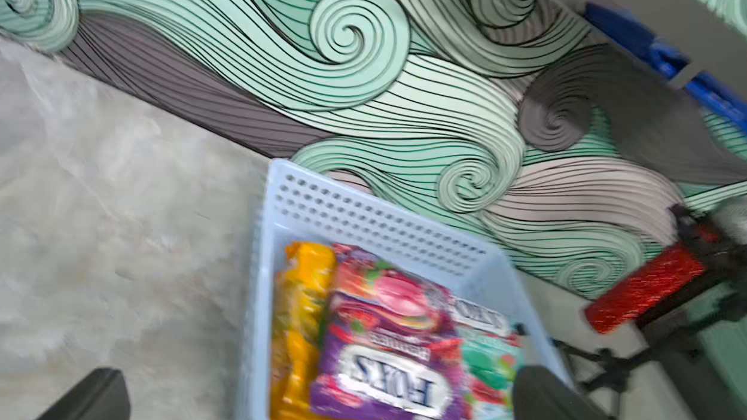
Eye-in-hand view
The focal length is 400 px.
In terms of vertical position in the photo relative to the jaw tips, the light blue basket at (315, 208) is further up.
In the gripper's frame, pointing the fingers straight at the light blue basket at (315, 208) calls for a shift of 0.3 centimeters left and 17.1 centimeters down.
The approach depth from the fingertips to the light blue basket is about 33.0 centimeters.
